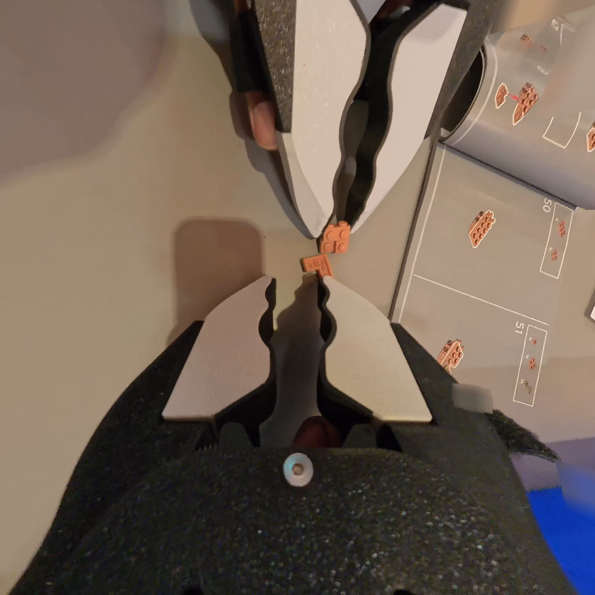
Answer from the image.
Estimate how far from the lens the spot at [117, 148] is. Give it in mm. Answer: Approx. 134 mm.
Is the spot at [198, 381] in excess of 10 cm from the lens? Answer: No.
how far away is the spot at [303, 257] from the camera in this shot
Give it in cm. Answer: Approx. 15.2 cm.
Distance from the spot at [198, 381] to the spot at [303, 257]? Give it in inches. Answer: Approx. 3.9 in.
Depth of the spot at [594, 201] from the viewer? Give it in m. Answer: Approx. 0.174 m.
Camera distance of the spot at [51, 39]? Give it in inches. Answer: Approx. 5.1 in.
